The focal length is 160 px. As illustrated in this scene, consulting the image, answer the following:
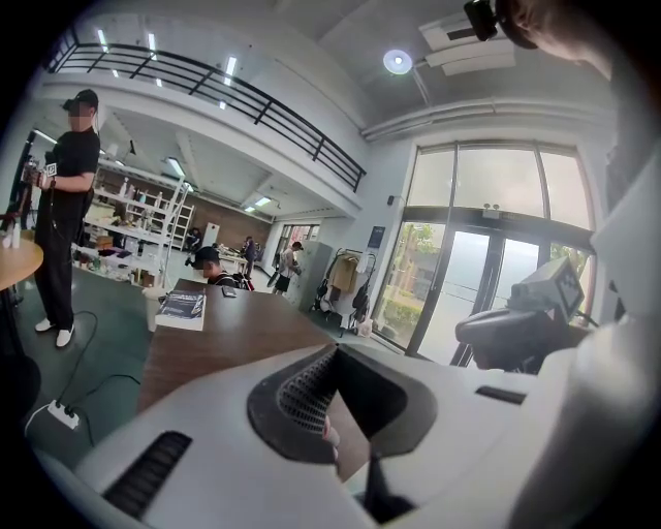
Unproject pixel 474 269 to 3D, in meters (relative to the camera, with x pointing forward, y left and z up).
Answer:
(1.899, -2.143, -0.033)

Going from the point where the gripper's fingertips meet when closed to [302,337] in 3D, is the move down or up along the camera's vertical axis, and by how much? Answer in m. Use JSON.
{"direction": "down", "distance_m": 0.299}

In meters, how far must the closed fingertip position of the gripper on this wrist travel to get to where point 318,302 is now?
3.17

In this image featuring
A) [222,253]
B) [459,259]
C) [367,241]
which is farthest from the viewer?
[222,253]

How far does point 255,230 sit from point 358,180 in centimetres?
444.8

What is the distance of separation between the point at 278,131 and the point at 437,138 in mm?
3257

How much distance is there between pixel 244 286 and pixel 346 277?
2077 millimetres

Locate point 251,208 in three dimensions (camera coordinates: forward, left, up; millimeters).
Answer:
(5155, 2997, 2160)

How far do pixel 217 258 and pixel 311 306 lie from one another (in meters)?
2.49

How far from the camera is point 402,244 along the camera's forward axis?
9.509 feet

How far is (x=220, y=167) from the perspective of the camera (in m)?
2.99

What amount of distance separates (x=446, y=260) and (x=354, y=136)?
363.7 centimetres

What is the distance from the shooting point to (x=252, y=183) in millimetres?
3642

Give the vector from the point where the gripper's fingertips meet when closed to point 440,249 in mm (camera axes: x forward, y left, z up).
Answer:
(2174, -1762, 343)

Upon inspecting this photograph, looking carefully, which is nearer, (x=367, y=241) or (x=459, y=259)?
(x=459, y=259)

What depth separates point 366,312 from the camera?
100.53 inches

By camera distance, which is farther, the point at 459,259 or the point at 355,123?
the point at 355,123

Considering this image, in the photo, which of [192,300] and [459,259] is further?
[459,259]

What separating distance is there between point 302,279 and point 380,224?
7.214 ft

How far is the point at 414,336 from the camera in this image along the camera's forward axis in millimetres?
2310

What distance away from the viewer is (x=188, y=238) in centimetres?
452.4

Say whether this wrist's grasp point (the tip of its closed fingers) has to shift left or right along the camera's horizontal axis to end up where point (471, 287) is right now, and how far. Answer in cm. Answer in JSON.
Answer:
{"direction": "right", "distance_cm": 206.4}

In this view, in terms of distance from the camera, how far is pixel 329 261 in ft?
12.58

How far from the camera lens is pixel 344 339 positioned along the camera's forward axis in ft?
8.24

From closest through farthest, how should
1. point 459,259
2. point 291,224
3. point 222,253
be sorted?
point 459,259, point 222,253, point 291,224

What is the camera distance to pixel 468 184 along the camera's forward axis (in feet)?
6.94

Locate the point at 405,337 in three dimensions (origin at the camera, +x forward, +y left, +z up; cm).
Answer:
(250.9, -128.4, -125.7)
